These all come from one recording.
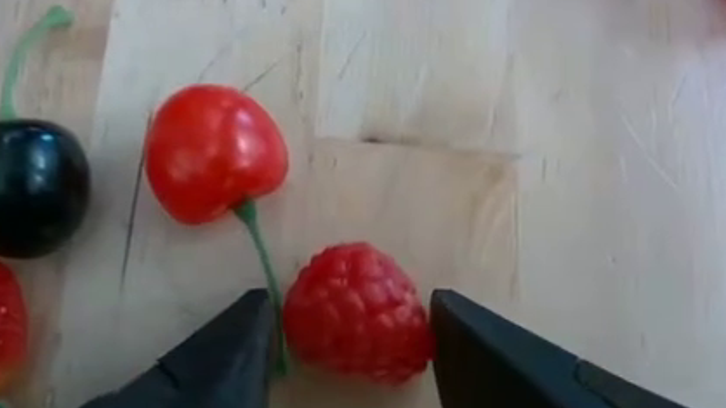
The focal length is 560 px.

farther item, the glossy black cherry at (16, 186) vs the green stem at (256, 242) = green stem
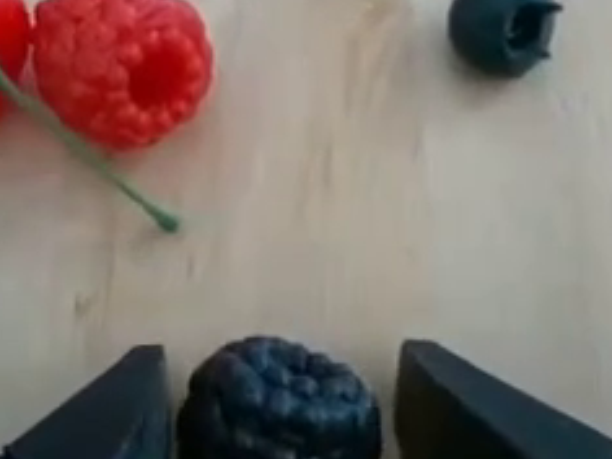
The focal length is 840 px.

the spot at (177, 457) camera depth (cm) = 10
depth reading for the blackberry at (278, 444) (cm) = 9
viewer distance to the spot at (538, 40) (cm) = 12
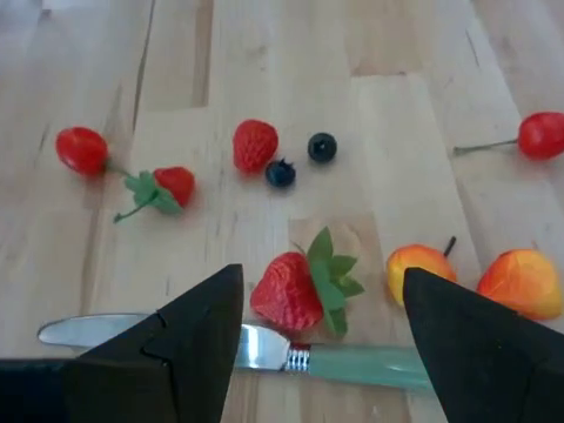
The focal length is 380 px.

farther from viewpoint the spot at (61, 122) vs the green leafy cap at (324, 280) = spot at (61, 122)
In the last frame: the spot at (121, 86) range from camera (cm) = 24
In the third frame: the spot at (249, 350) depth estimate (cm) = 16
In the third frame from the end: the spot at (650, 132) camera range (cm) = 13
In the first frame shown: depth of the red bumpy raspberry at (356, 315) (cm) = 10
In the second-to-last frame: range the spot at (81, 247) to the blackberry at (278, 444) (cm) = 4
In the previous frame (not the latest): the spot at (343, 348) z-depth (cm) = 11
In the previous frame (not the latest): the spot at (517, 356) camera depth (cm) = 11
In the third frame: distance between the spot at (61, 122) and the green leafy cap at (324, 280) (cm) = 19
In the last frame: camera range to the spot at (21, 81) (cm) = 25
